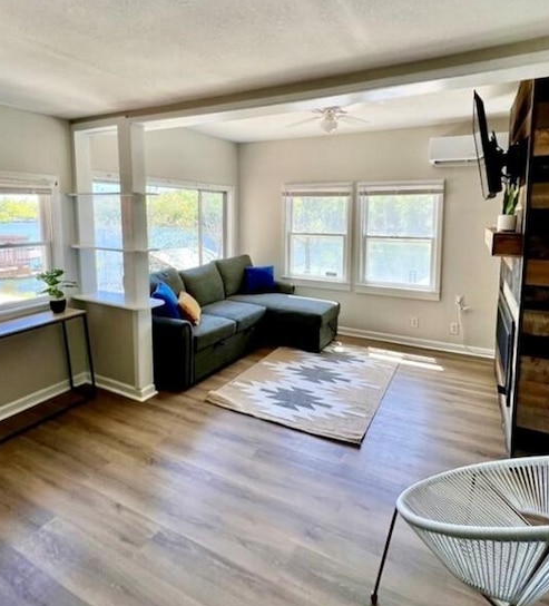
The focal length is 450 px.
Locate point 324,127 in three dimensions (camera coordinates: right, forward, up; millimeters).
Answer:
(422, 3955, 1479)

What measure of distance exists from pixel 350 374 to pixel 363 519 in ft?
6.84

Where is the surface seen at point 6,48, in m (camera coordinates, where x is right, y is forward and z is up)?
(-1.32, 2.28, 1.24)

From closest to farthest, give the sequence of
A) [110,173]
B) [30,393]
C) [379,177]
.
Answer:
1. [30,393]
2. [110,173]
3. [379,177]

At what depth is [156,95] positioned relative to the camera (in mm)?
3126

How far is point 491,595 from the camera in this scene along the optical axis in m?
1.28

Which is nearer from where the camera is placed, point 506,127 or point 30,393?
point 30,393

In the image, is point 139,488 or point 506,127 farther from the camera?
point 506,127

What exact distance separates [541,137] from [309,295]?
12.1 feet

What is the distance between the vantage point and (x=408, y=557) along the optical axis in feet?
6.51

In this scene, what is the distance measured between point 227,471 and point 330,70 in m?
2.38

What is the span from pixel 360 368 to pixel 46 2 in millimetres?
3656

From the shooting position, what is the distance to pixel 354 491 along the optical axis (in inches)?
97.6

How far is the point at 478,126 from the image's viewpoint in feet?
9.33

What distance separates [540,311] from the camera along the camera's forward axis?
108 inches

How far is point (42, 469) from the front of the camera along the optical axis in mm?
2647

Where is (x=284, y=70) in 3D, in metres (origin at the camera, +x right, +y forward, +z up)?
(0.05, 2.61, 1.28)

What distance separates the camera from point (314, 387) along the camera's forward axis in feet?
12.9

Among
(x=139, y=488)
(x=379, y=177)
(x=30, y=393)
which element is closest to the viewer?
(x=139, y=488)

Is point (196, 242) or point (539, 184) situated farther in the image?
point (196, 242)

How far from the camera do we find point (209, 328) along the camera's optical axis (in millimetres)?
4176

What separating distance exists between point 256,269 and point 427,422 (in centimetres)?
315

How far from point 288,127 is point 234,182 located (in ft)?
4.85
